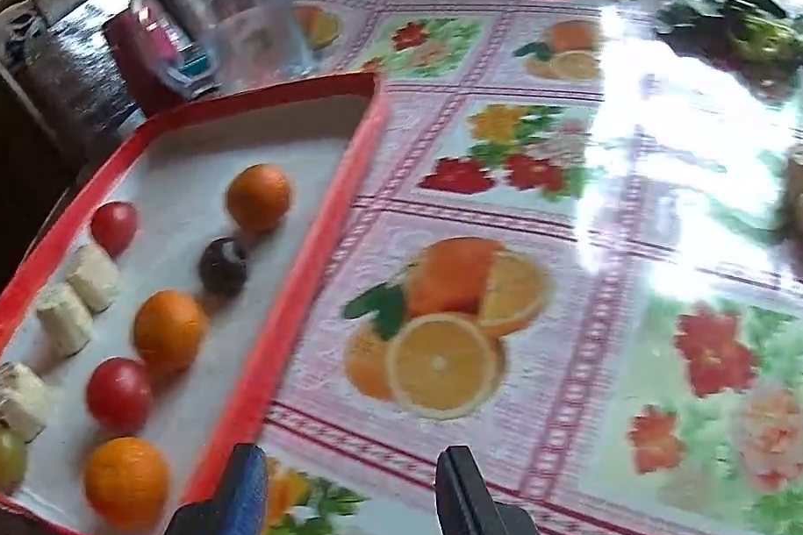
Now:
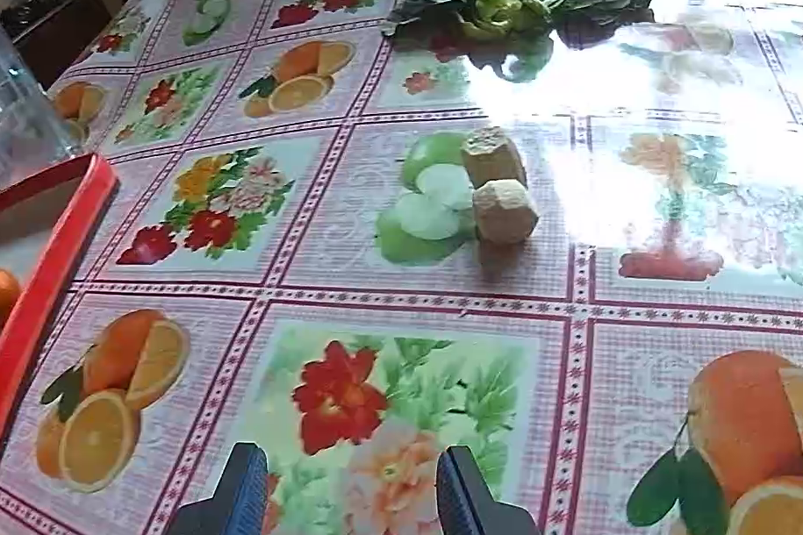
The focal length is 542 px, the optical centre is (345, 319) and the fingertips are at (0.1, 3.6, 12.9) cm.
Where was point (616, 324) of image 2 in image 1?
out of view
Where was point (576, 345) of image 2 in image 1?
out of view
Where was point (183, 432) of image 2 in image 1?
[562, 365]
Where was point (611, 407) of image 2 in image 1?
out of view
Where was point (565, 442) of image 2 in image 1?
out of view
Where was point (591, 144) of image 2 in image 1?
out of view
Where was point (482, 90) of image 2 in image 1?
[753, 105]
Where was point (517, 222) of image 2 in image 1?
out of view
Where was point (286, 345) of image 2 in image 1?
[655, 296]
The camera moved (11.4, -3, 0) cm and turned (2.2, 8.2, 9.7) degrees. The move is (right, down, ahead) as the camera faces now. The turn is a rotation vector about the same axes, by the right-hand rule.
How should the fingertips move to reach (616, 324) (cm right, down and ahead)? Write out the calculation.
In image 1: out of view, so can't triangulate
Estimated depth ≈ 16.4 cm
Right of the camera ≈ 9.0 cm
Down from the camera ≈ 0.2 cm
Offset = (right, down, depth) - fingertips = (9.0, 0.2, 16.4) - (0.1, 3.6, 12.9) = (8.9, -3.4, 3.5) cm
Between the fingers? no
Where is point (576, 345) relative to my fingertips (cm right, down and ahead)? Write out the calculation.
In image 1: out of view, so can't triangulate
Estimated depth ≈ 16.5 cm
Right of the camera ≈ 7.5 cm
Down from the camera ≈ 0.9 cm
Offset = (right, down, depth) - fingertips = (7.5, 0.9, 16.5) - (0.1, 3.6, 12.9) = (7.4, -2.7, 3.6) cm
Between the fingers? no
